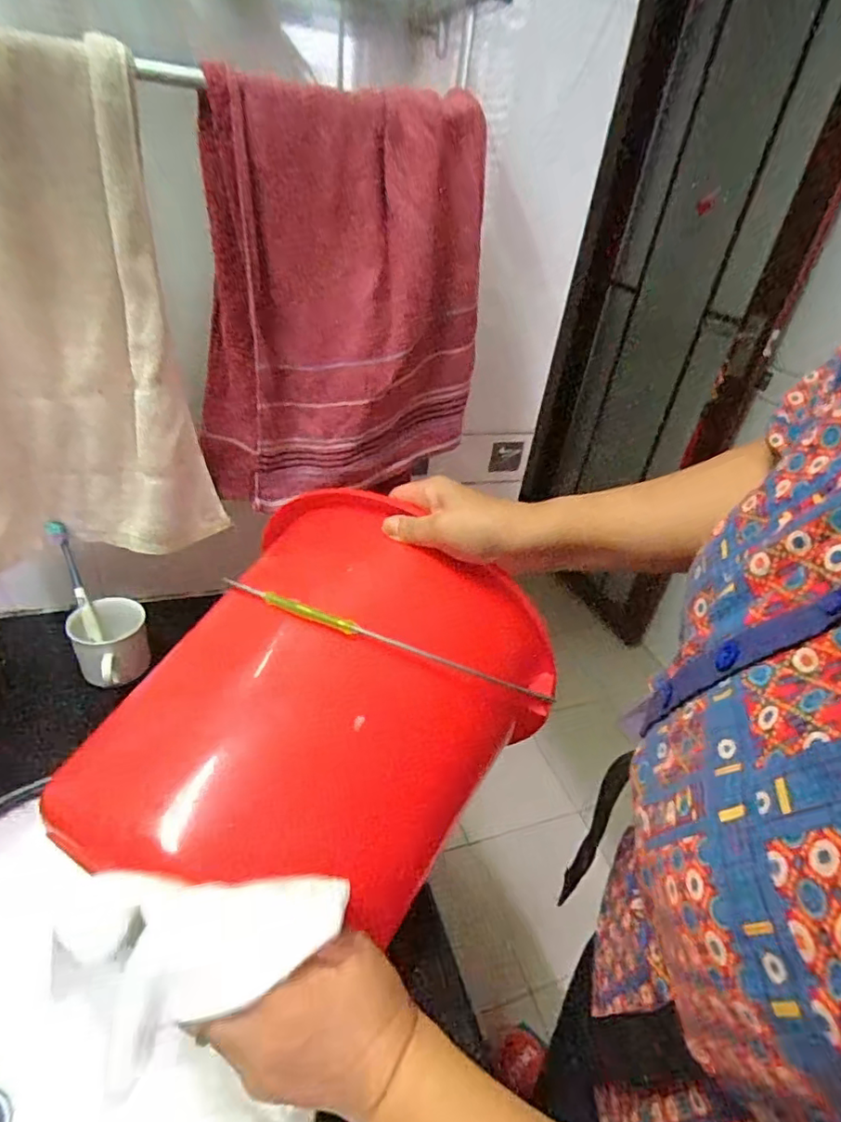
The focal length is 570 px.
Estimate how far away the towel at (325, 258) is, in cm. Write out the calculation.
Edges: (268, 76), (268, 511)
Real size ≈ 40.8 cm
Size in the image = 511 - 76 = 435 px
Depth = focal length * real size / size in the image = 570 * 40.8 / 435 = 53.5 cm
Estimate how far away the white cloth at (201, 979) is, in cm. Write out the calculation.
Edges: (104, 1065), (347, 884)
Real size ≈ 14.7 cm
Size in the image = sqrt((347 - 104)^2 + (1065 - 884)^2) = 303 px
Depth = focal length * real size / size in the image = 570 * 14.7 / 303 = 27.7 cm
